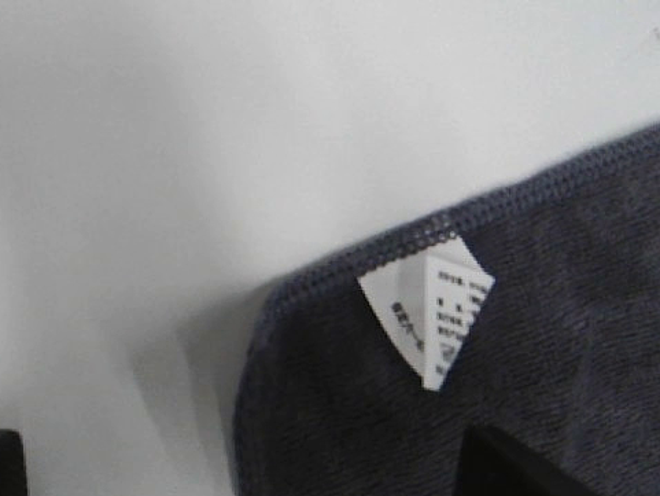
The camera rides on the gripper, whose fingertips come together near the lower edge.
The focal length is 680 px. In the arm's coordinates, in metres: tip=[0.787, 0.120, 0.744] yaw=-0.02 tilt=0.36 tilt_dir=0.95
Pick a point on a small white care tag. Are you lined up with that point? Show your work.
Small white care tag: pixel (427, 296)
Going straight down, the gripper lands at: (219, 449)
Offset right in the picture ≈ 0.046 m
Offset up in the picture ≈ 0.031 m
Picture right, in the arm's axes = (cos(yaw), sin(yaw)) = (cos(-0.02), sin(-0.02)) = (1.000, -0.020)
Picture up, in the arm's axes = (-sin(yaw), cos(yaw)) = (0.020, 1.000)
Move = offset right × picture right + offset up × picture up = 0.046 × (1.000, -0.020) + 0.031 × (0.020, 1.000) = (0.047, 0.030) m
New position = tip + move = (0.787, 0.120) + (0.047, 0.030) = (0.834, 0.150) m
Distance to move = √(0.047² + 0.030²) = 0.056 m
Lined up (within 0.02 m)? 0.056 ≥ 0.02, so no
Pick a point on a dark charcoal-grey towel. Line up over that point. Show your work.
Dark charcoal-grey towel: pixel (570, 360)
Going straight down, the gripper lands at: (219, 449)
Offset right in the picture ≈ 0.082 m
Offset up in the picture ≈ 0.017 m
Picture right, in the arm's axes = (cos(yaw), sin(yaw)) = (cos(-0.02), sin(-0.02)) = (1.000, -0.020)
Picture up, in the arm's axes = (-sin(yaw), cos(yaw)) = (0.020, 1.000)
Move = offset right × picture right + offset up × picture up = 0.082 × (1.000, -0.020) + 0.017 × (0.020, 1.000) = (0.082, 0.015) m
New position = tip + move = (0.787, 0.120) + (0.082, 0.015) = (0.869, 0.135) m
Distance to move = √(0.082² + 0.015²) = 0.083 m
Already lined up (within 0.02 m)? 0.083 ≥ 0.02, so no
